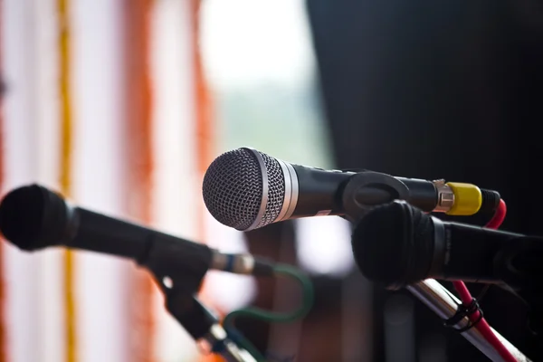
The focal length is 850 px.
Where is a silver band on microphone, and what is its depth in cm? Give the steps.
Pixel: (264, 188)
Edge pixels: (255, 227), (260, 154)
Size in the image = √((260 − 255)² + (227 − 154)²) = 73 px
Real size ≈ 4.5 cm
Distance = focal length × real size ÷ size in the image = 850 × 4.5 ÷ 73 = 52.4 cm
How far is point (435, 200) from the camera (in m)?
0.548
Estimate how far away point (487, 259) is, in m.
0.483
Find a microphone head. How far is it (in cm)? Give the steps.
Pixel: (247, 189)
Edge pixels: (202, 187), (296, 186)
Size in the image = √((296 − 202)² + (187 − 186)²) = 94 px
Real size ≈ 5.8 cm
Distance = focal length × real size ÷ size in the image = 850 × 5.8 ÷ 94 = 52.4 cm
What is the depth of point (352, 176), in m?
0.537
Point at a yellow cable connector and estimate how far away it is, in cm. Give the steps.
Pixel: (464, 199)
Edge pixels: (463, 184), (466, 215)
Size in the image = √((466 − 463)² + (215 − 184)²) = 31 px
Real size ≈ 2.1 cm
Distance = focal length × real size ÷ size in the image = 850 × 2.1 ÷ 31 = 57.6 cm
